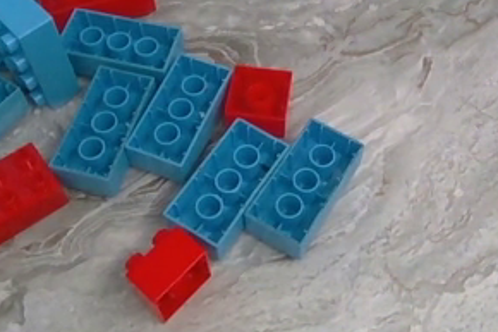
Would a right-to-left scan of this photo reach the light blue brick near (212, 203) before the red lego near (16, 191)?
yes

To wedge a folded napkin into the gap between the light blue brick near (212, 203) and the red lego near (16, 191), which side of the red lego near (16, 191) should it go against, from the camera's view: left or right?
right

